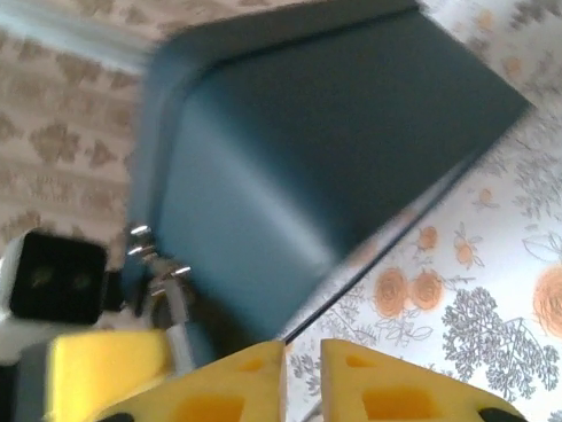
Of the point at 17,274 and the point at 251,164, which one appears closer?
the point at 251,164

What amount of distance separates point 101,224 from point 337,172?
65.0cm

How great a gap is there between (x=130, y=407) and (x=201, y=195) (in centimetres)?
7.1

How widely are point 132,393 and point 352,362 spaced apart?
0.081 metres

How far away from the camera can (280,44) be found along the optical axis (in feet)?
0.410

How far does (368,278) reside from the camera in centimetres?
39.7

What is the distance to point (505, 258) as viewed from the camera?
27.6 cm

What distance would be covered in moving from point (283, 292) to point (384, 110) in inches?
2.32

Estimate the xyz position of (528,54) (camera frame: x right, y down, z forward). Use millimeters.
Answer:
(167, -106, 290)

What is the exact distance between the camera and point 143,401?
0.069 m

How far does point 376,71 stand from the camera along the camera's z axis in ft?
0.444

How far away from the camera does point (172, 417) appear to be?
2.70 inches

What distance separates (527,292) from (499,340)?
3.4 cm

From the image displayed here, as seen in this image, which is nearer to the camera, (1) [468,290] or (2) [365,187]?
(2) [365,187]

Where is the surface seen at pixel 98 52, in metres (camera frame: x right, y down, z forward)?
(-0.300, -0.261, 0.731)

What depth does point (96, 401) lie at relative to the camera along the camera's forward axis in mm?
132

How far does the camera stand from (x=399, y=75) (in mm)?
139

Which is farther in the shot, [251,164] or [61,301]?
[61,301]

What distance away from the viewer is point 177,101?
0.380 feet

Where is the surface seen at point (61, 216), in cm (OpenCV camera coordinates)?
(-32.3, 0.7, 67.0)

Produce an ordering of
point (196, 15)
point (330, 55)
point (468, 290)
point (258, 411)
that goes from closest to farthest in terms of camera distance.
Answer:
1. point (258, 411)
2. point (330, 55)
3. point (468, 290)
4. point (196, 15)

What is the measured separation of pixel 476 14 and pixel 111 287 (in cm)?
32.9

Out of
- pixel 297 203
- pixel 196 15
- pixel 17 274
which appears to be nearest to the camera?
pixel 297 203
